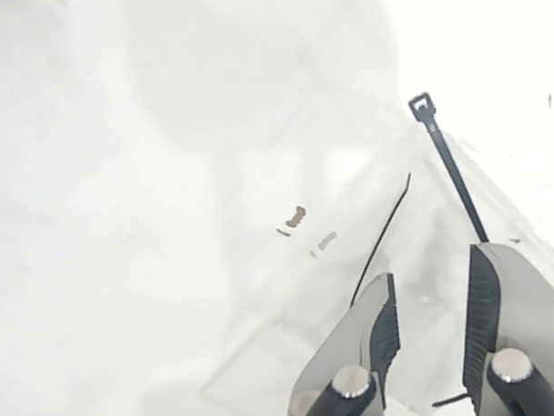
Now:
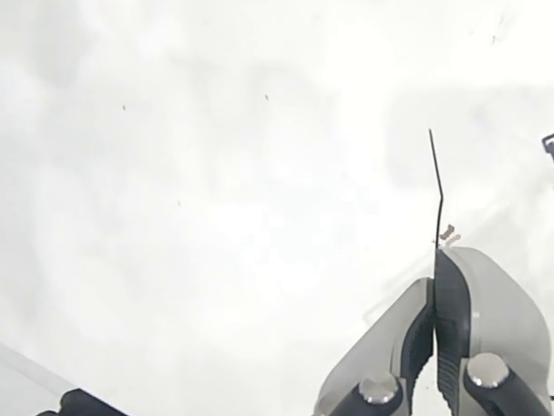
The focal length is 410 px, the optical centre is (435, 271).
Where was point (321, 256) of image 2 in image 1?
[102, 278]
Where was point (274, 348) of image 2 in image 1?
out of view
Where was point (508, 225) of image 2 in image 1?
[377, 204]
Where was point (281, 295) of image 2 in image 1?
[43, 343]
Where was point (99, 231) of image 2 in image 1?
out of view
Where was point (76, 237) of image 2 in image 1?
out of view
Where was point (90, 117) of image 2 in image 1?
out of view
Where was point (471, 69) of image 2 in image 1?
out of view
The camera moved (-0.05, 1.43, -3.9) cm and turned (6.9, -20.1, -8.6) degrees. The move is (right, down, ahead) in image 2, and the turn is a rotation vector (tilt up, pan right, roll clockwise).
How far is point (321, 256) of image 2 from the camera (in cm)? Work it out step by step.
In image 1: (102, 278)
Lens distortion: small
Without the rotation = (102, 278) rotated by (-6.9, 20.1, 8.6) degrees = (292, 291)
Shift in y = 291 - 256 = 35 px
Pixels from centre = 291 - 271 = 20 px
Depth = (focal length * move down - pixels from centre * move ahead) / shift = (410 * 1.43 - 20 * (-3.9)) / 35 = (586.3 - (-78)) / 35 = 664.3 / 35 = 19.0 cm
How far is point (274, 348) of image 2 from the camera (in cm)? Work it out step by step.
In image 1: out of view, so can't triangulate
Estimated depth ~ 21.9 cm
